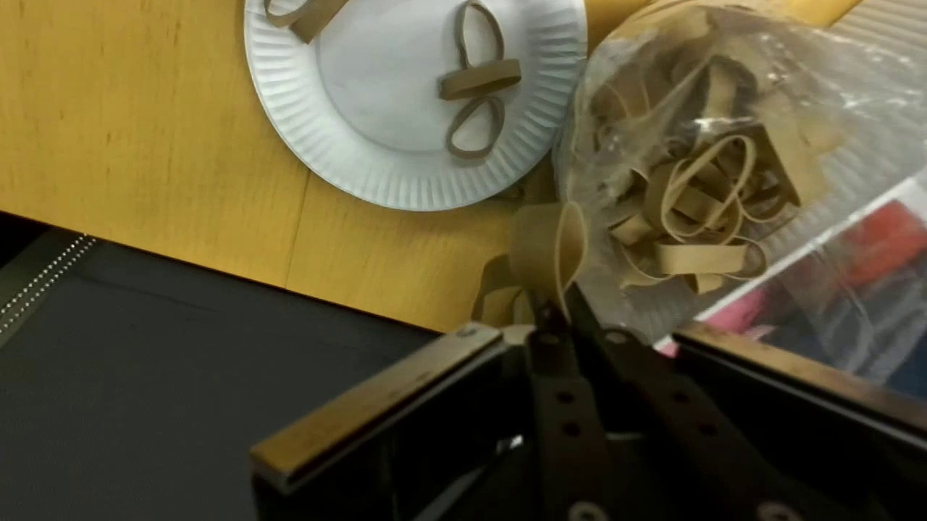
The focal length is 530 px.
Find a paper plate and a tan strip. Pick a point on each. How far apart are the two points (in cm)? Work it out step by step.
Paper plate: at (358, 114), depth ≈ 39.3 cm
Tan strip: at (474, 82), depth ≈ 36.7 cm
Gap in the image plane ≈ 8.7 cm
Depth gap = 39.3 - 36.7 = 2.6 cm
Total distance = sqrt(gap in the image plane^2 + depth gap^2) = sqrt(8.7^2 + 2.6^2) = 9.1 cm
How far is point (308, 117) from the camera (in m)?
0.392
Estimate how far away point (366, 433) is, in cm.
9.2
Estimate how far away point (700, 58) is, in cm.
22.4
